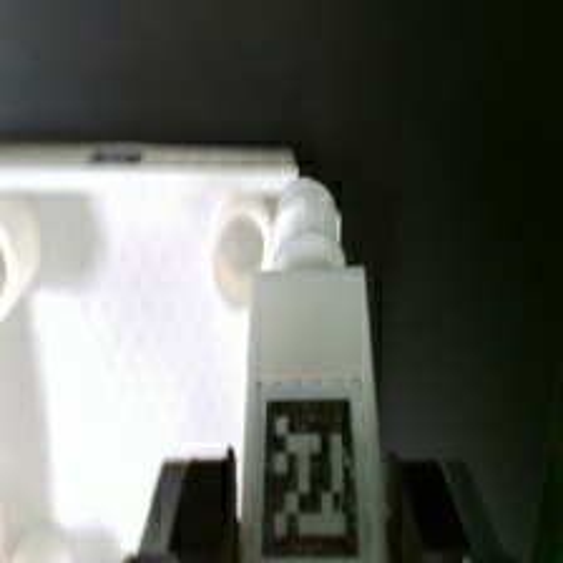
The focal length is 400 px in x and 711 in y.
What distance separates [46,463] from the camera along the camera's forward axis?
0.682 ft

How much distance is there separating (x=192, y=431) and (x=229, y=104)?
0.322 ft

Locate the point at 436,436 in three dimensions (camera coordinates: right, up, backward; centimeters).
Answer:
(8.4, -5.0, -22.2)

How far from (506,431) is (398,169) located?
4.25 inches

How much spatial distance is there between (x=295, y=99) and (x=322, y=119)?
0.01 m

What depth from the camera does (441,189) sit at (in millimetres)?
201

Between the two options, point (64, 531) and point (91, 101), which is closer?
point (91, 101)

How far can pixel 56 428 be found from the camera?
0.675ft

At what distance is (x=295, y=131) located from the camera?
191 mm

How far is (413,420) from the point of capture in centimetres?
21.9

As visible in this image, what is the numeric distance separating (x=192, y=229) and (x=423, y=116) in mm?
118

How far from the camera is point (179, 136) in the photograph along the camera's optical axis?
0.19 metres

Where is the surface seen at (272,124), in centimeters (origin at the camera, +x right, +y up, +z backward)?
(-0.6, 4.1, -19.0)

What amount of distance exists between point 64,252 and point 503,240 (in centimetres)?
22.2

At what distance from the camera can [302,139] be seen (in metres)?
0.19

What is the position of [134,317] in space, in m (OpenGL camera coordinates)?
(-0.077, -0.012, -0.202)

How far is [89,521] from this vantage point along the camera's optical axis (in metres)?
0.21

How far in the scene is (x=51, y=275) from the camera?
7.67 inches

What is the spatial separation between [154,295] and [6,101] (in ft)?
0.27
